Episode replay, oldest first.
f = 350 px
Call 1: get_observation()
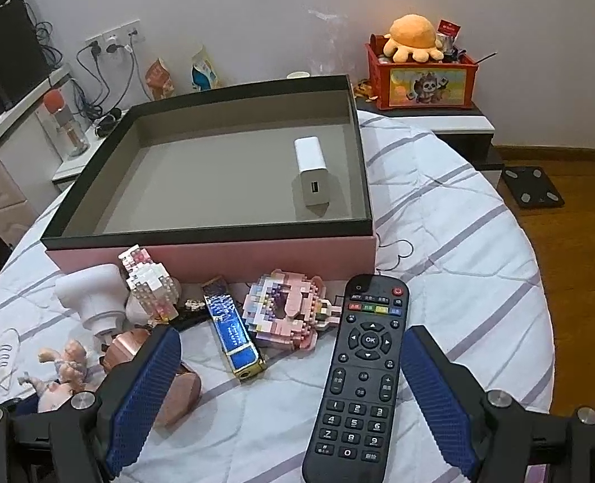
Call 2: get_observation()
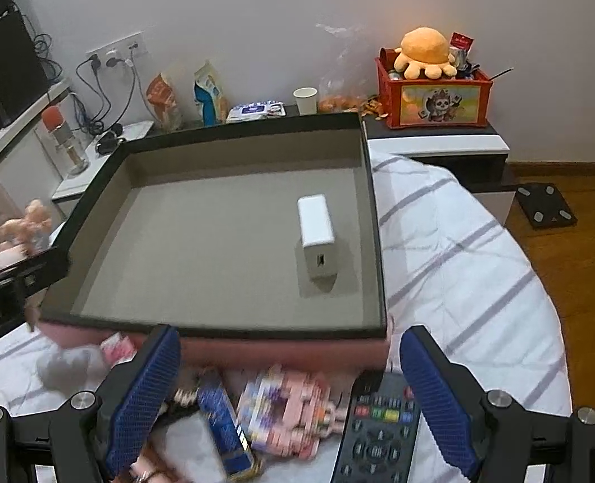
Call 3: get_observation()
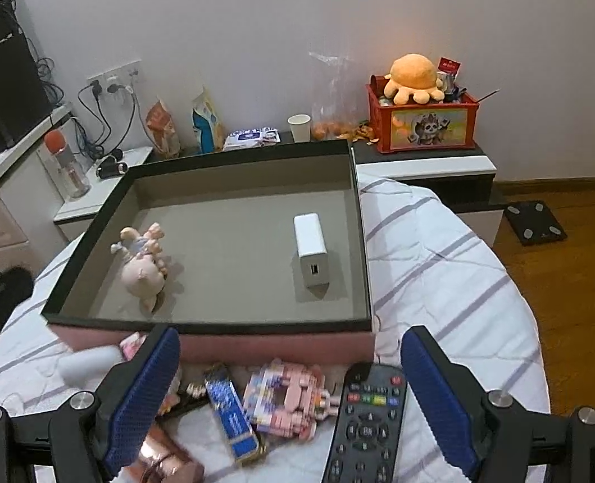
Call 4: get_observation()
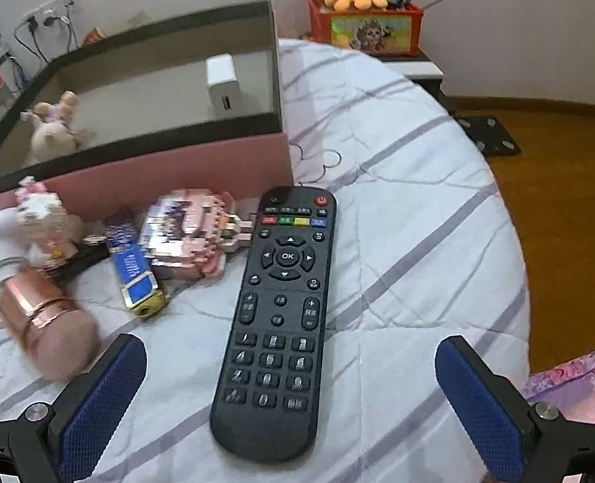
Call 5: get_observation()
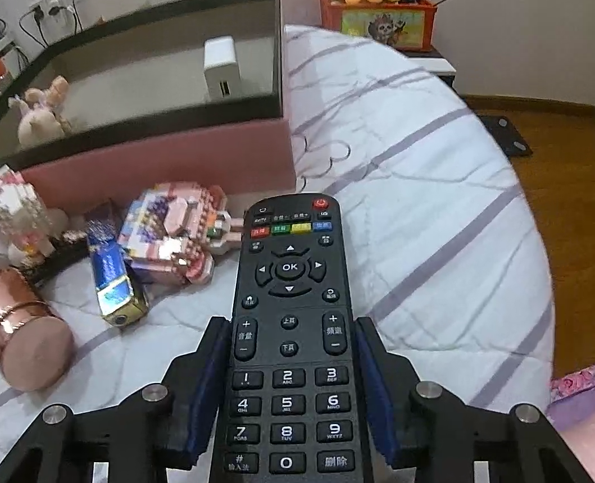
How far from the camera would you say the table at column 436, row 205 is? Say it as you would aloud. Seventeen centimetres
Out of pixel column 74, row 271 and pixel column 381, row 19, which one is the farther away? Pixel column 381, row 19
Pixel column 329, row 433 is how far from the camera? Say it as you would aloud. Eight centimetres
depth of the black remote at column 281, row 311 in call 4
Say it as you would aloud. Sixteen centimetres
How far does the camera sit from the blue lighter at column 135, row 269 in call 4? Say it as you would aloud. Eighteen centimetres
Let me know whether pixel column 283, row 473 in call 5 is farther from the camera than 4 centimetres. Yes
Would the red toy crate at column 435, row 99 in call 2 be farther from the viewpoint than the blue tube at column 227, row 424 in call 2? Yes
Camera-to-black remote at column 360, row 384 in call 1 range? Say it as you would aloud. Nineteen centimetres
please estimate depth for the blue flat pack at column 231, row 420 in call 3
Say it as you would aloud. Twenty-one centimetres
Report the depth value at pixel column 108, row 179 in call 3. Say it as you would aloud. One hundred nine centimetres
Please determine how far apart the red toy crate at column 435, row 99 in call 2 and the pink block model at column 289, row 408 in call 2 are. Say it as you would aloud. Ninety-five centimetres
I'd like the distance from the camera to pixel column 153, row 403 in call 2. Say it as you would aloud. Nine centimetres
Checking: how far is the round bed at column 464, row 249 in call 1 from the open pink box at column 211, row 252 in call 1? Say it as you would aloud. Nineteen centimetres
